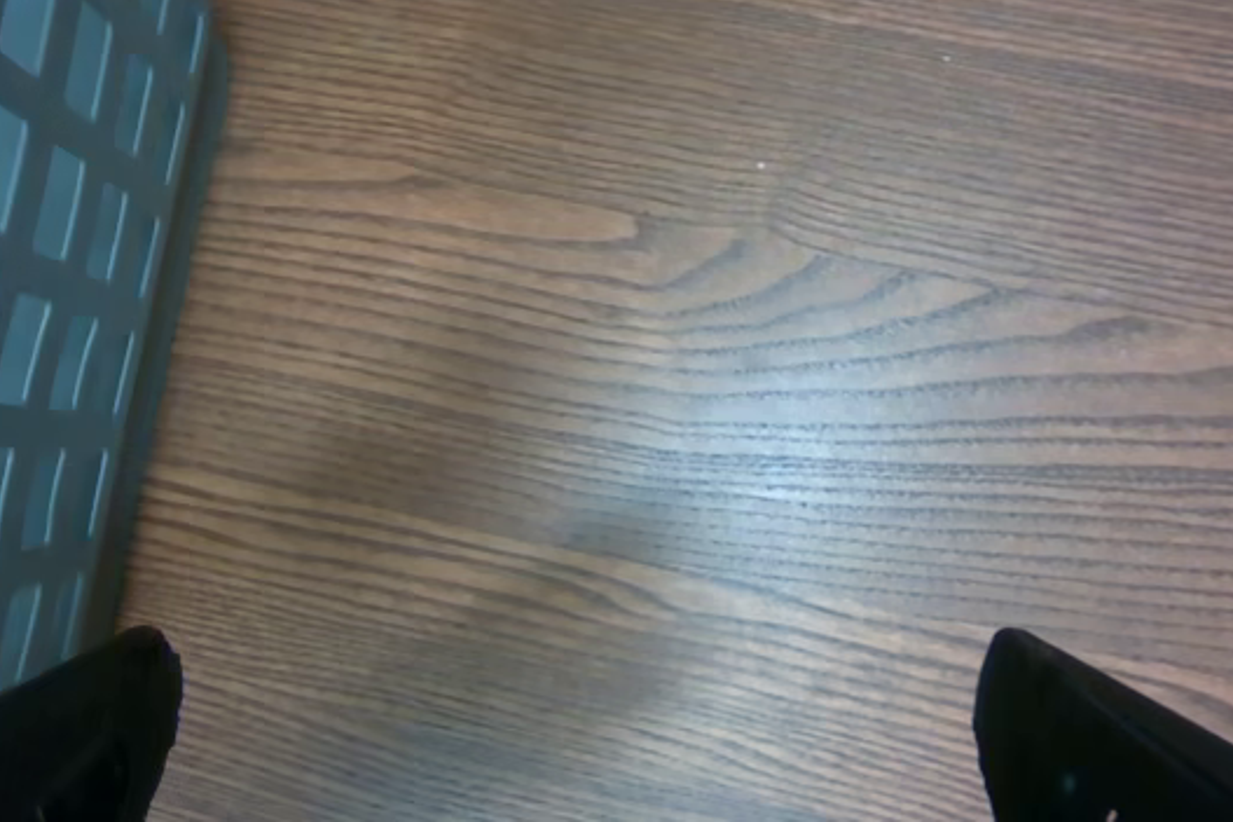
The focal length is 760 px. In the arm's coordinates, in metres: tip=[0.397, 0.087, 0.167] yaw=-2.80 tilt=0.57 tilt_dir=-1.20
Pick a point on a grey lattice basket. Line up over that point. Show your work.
Grey lattice basket: at (19, 94)
Spot straight below the gripper: (572, 556)
Offset right in the image ≈ -0.120 m
Offset up in the image ≈ 0.105 m
Image right, in the arm's axes = (cos(yaw), sin(yaw)) = (cos(-2.80), sin(-2.80)) = (-0.942, -0.335)
Image up, in the arm's axes = (-sin(yaw), cos(yaw)) = (0.335, -0.942)
Move = offset right · image right + offset up · image up = -0.120 · (-0.942, -0.335) + 0.105 · (0.335, -0.942) = (0.148, -0.059) m
Target = tip + move = (0.397, 0.087) + (0.148, -0.059) = (0.545, 0.028) m
Length of the move = √(0.148² + (-0.059)²) = 0.159 m
Lined up already (within 0.02 m)? 0.159 ≥ 0.02, so no
